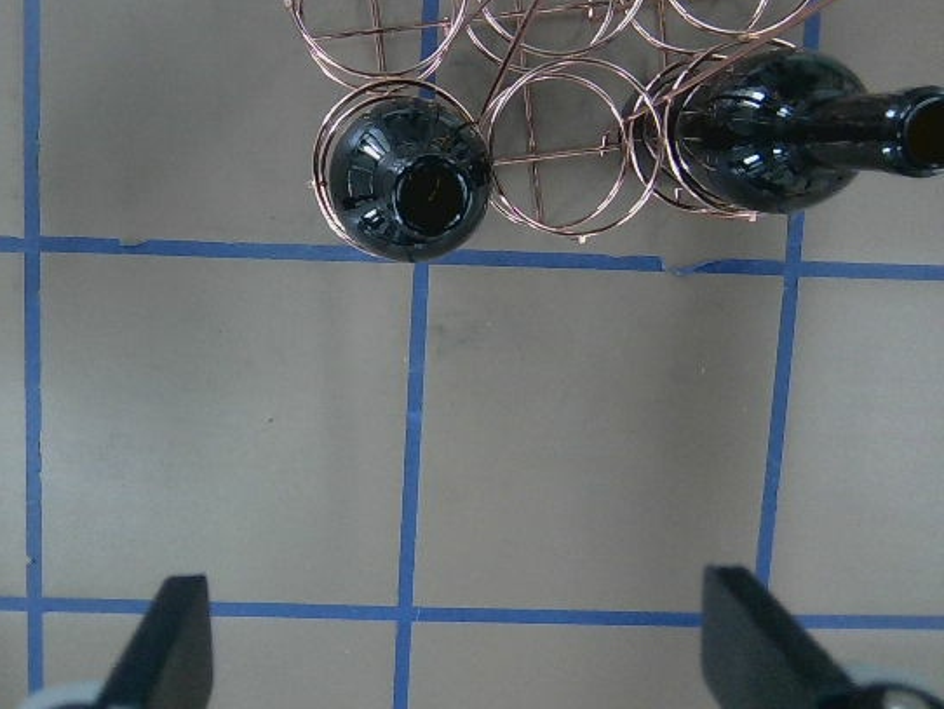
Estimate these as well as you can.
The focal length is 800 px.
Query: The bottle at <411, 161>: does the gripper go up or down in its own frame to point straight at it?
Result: Up.
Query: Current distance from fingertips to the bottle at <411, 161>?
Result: 13.4cm.
